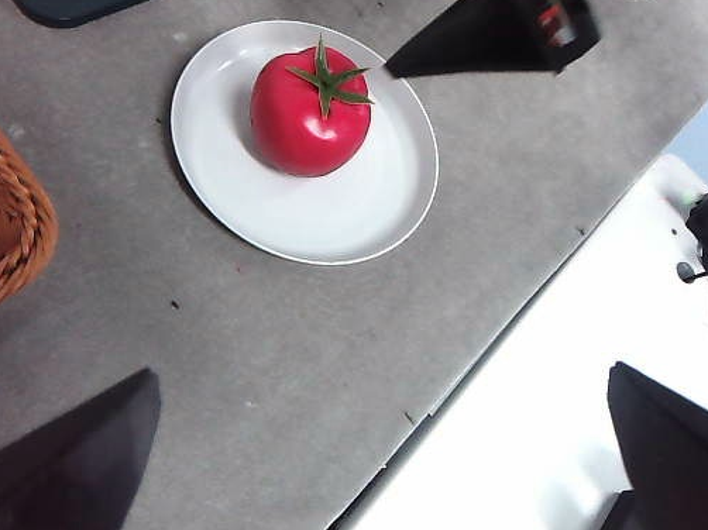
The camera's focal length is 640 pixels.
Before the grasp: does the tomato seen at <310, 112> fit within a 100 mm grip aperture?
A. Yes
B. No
A
